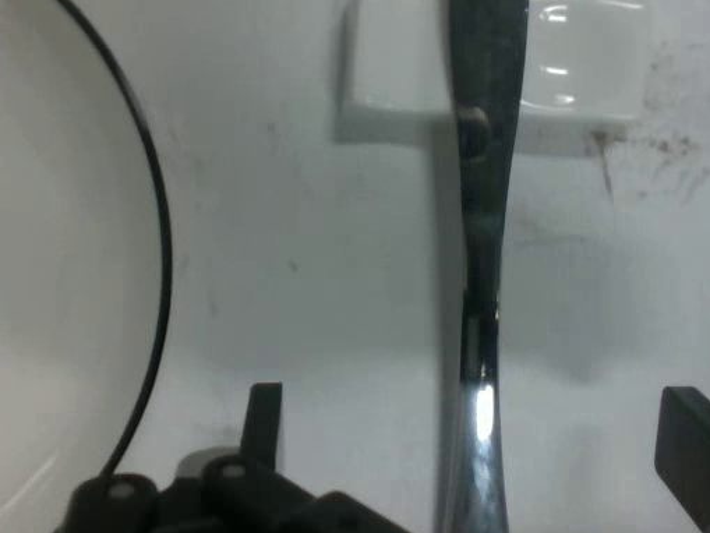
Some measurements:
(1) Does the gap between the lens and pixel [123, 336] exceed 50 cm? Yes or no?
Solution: no
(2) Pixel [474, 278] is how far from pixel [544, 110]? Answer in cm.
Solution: ~4.6 cm
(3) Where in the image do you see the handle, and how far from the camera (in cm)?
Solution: [479, 424], 22.3 cm
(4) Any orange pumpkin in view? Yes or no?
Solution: no
